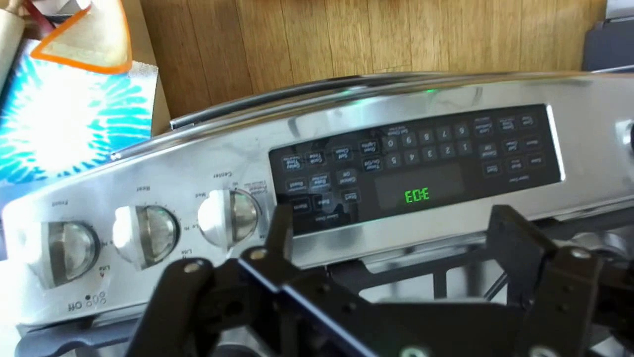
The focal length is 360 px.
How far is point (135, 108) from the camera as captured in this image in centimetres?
80.9

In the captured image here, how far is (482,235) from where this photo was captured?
365 millimetres

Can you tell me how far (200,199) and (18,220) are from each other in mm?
152

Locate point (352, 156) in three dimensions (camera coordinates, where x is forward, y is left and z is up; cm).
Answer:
(35.2, -3.2, 2.2)

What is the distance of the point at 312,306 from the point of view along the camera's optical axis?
8.6 cm

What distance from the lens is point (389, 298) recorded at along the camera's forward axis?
357 mm

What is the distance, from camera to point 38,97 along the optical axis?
2.592ft

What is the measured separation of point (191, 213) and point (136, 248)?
0.052m

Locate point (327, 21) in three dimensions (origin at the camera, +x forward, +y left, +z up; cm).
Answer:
(118.0, -2.7, 51.3)

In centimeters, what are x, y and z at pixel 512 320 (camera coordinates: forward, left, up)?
(9.1, -4.8, -3.5)

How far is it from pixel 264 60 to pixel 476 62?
0.788 meters

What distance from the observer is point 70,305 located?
311mm

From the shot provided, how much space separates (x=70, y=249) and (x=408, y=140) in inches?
12.29

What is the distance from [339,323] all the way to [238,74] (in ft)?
3.874

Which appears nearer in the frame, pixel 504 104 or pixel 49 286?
pixel 49 286

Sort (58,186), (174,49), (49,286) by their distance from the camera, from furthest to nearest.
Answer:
(174,49) → (58,186) → (49,286)

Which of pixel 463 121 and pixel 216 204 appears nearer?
pixel 216 204

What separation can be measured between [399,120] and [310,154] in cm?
9.5

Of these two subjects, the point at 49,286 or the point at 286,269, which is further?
the point at 49,286

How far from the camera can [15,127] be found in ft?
2.612

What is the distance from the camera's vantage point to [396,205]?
0.356 m

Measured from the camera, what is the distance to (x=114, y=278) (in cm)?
31.5

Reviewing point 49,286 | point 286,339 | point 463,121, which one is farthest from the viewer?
point 463,121
